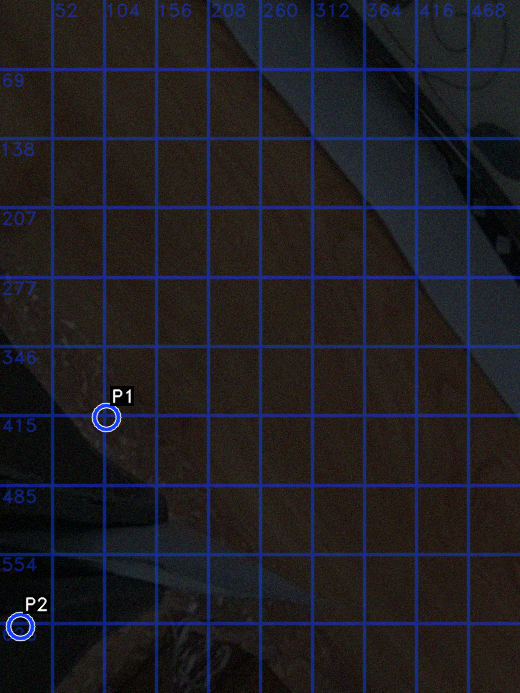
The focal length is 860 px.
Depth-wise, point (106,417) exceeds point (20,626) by 22 cm.
